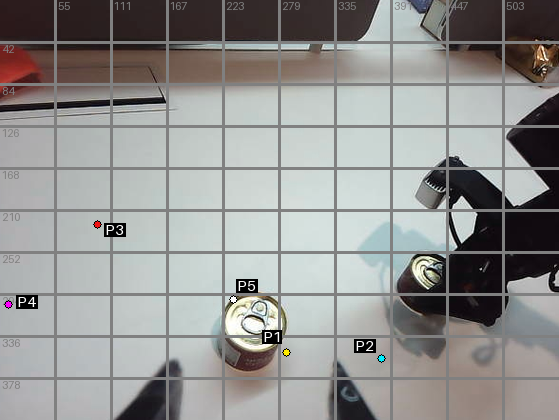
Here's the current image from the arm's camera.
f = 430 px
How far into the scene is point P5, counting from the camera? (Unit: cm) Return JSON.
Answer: {"estimate_cm": 36.6}
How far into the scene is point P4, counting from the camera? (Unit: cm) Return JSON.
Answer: {"estimate_cm": 36.3}
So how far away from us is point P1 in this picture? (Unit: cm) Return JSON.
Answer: {"estimate_cm": 38.6}
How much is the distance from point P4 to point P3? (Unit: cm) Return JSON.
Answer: {"estimate_cm": 10.4}
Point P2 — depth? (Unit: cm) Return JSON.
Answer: {"estimate_cm": 40.2}
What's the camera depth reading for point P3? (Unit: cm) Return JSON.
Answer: {"estimate_cm": 43.6}
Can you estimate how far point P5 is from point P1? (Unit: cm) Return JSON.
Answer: {"estimate_cm": 7.2}
